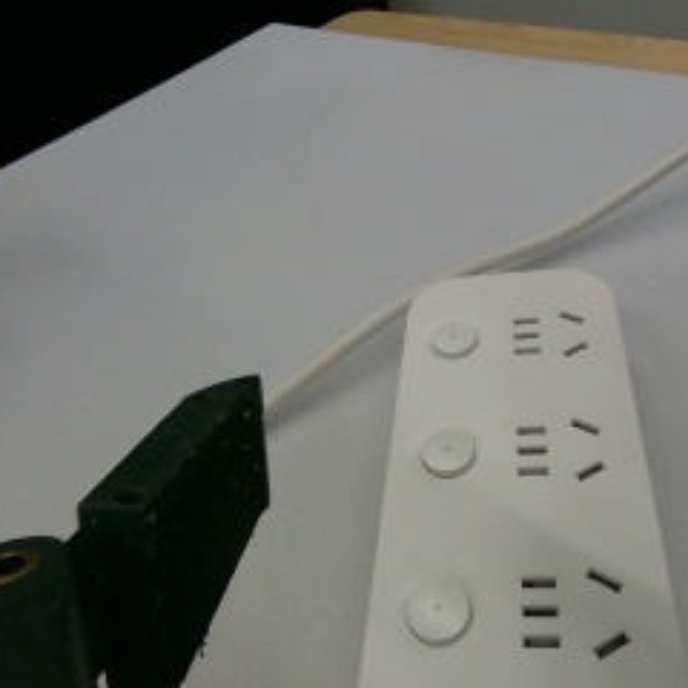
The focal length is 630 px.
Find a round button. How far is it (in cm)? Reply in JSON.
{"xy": [437, 609], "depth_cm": 13.8}
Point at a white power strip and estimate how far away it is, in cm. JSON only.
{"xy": [520, 583], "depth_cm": 14.0}
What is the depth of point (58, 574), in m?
0.060
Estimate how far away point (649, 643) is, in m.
0.127
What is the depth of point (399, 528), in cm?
15.4
